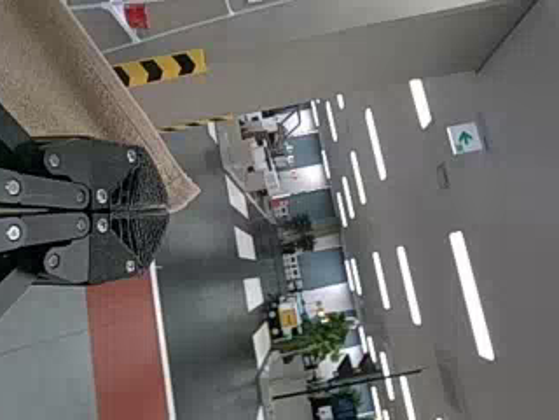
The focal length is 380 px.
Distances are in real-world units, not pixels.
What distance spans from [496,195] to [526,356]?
4.266ft

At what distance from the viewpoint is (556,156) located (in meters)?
2.13

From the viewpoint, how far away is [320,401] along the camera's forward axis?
13030 millimetres

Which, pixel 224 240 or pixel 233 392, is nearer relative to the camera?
pixel 233 392

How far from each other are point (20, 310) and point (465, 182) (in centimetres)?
335.4

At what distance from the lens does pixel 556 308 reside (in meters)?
2.41

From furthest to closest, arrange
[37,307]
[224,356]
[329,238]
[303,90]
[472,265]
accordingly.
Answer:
[329,238], [224,356], [472,265], [303,90], [37,307]

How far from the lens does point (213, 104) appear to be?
2.62 m

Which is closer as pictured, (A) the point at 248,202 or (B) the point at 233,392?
(B) the point at 233,392

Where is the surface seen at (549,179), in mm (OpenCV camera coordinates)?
(1659, -188, 2242)

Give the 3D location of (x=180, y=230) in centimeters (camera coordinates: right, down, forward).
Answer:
(-96.3, 19.7, 376.1)

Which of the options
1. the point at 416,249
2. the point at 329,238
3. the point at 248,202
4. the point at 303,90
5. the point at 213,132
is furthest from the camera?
the point at 329,238

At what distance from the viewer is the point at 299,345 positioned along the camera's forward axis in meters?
8.31

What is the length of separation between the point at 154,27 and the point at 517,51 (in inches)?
86.93

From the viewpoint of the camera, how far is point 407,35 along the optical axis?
2222 mm

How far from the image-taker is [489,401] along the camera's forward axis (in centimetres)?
376.6

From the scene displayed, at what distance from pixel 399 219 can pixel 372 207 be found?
6.137 ft

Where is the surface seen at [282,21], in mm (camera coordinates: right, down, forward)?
(16, -1051, 2111)

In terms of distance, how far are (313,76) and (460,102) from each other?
1.51 metres

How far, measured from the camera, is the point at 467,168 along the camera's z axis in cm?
330.3

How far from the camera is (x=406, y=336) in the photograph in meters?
7.08

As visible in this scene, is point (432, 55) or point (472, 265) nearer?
point (432, 55)

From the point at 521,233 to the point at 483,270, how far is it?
2.713ft
